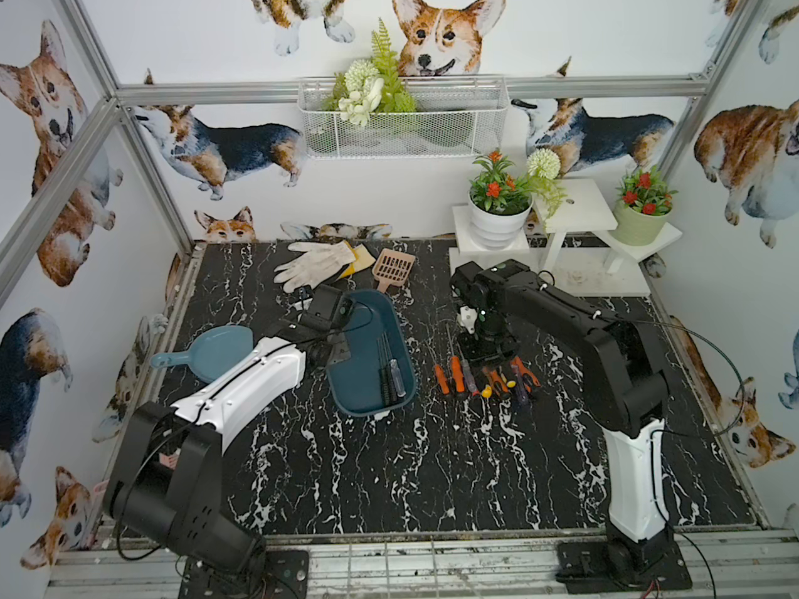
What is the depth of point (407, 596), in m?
0.743
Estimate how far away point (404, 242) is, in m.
1.247
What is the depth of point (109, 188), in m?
0.935
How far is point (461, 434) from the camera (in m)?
0.908
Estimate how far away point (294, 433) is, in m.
0.913
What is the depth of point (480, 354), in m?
0.855
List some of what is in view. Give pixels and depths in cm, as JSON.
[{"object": "white pot red flowers", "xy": [500, 202], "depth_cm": 88.9}, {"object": "green pot red flowers", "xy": [643, 210], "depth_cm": 93.9}, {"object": "yellow sponge", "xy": [362, 257], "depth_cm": 119.2}, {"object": "white work glove", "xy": [320, 259], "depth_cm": 117.6}, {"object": "brown litter scoop", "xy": [395, 268], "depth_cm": 118.2}]
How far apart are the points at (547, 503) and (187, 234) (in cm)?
105.1
